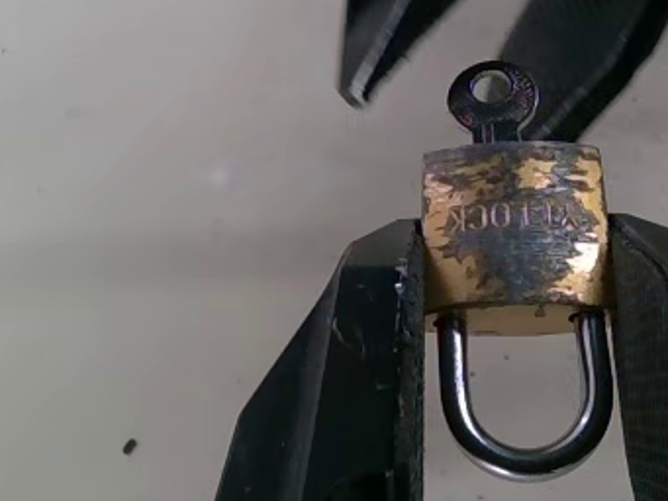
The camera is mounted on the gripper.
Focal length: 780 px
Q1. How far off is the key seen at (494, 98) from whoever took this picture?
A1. 106 millimetres

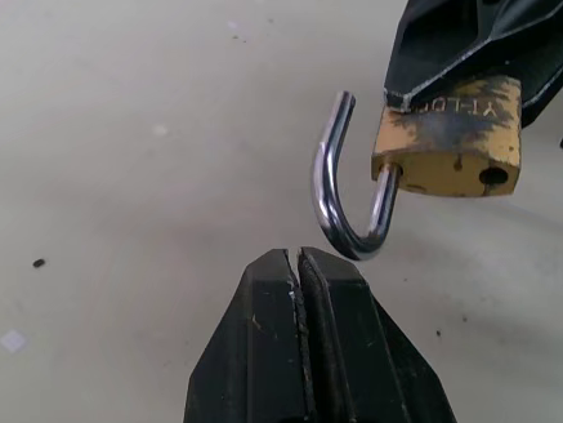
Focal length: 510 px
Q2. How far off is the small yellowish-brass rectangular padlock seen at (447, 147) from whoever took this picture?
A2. 90 millimetres

